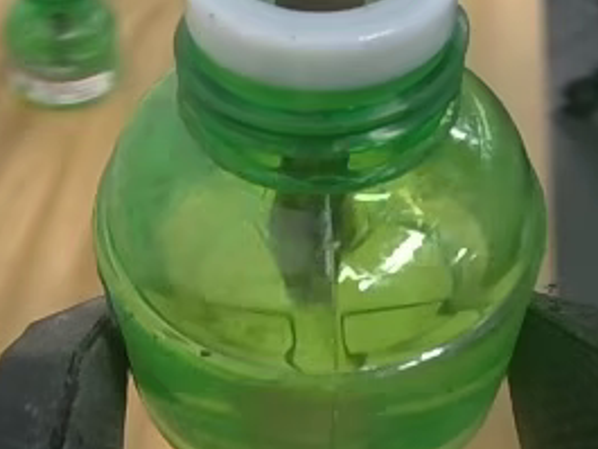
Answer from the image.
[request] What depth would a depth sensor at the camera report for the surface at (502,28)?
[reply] 15.7 in
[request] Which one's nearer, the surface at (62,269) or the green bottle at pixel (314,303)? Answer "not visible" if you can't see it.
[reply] the green bottle at pixel (314,303)
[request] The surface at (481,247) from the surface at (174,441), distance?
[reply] 1.5 in
